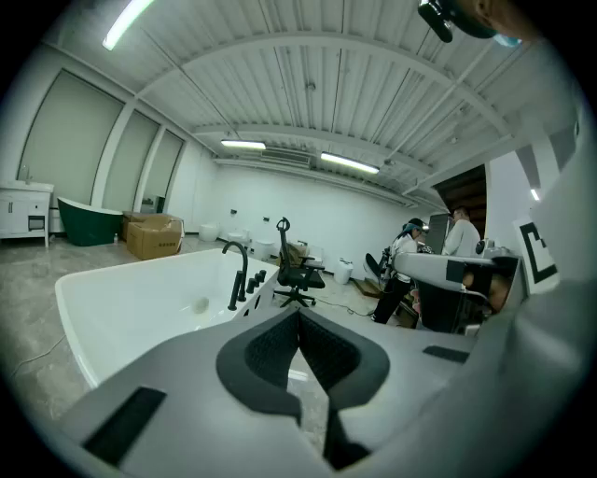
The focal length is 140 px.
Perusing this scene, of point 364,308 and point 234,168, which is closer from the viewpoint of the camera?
point 364,308

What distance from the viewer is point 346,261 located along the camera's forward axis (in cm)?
369.7

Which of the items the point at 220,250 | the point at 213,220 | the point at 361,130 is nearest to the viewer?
the point at 220,250

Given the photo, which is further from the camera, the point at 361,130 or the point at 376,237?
the point at 376,237

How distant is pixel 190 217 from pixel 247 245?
6.467 feet

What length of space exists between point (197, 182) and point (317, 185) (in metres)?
3.55

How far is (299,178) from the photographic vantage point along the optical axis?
384.4 cm

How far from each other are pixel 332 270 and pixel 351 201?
6.592 feet

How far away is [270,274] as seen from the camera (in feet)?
4.02

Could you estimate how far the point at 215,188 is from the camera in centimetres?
414.7

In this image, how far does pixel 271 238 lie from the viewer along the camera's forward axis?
4018 millimetres

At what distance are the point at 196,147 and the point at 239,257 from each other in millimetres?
3837

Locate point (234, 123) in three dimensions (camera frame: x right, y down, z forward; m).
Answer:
(-1.390, -2.525, 2.419)

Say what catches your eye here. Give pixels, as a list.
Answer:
- tub (130,314)

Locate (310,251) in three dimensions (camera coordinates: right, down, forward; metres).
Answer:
(0.314, 0.334, 3.674)

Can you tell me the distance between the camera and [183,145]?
266.5 centimetres

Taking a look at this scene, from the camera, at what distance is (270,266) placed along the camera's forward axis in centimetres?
140.6

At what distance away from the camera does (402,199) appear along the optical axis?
319.9 cm
